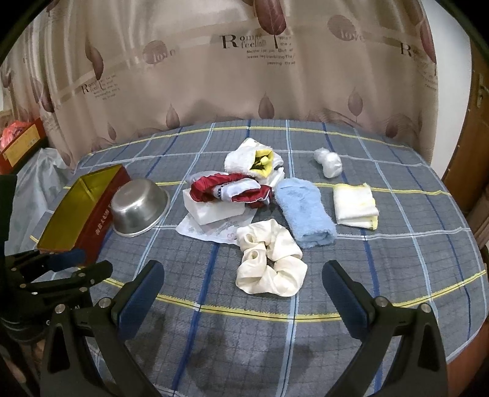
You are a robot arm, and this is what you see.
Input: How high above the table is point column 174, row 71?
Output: 0.198m
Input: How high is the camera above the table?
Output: 0.207m
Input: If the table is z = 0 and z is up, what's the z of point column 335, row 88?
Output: 0.125m
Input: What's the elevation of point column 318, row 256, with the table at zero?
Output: 0.000m
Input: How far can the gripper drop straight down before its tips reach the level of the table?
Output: 0.089m
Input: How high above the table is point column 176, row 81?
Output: 0.167m
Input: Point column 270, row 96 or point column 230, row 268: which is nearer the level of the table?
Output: point column 230, row 268
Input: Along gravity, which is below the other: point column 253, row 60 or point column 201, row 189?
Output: point column 201, row 189
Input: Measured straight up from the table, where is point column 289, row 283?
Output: 0.019m
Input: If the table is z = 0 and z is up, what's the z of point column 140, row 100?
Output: 0.138m
